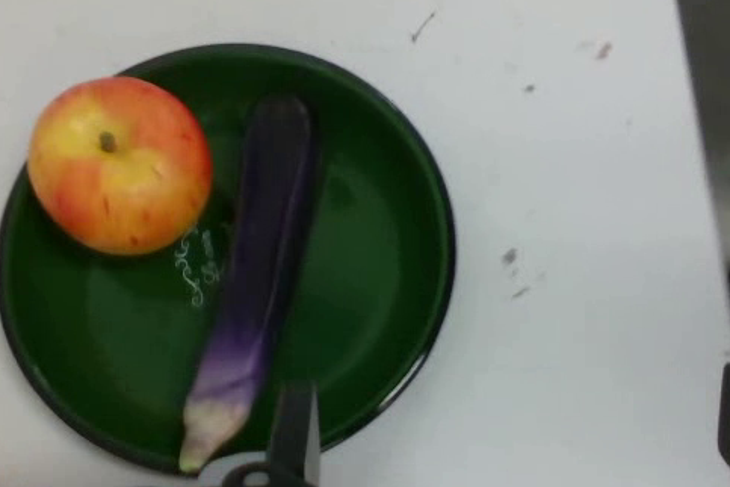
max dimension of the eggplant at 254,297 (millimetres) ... 181
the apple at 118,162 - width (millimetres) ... 81
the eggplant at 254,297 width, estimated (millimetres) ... 34
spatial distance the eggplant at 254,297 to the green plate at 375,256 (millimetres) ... 69
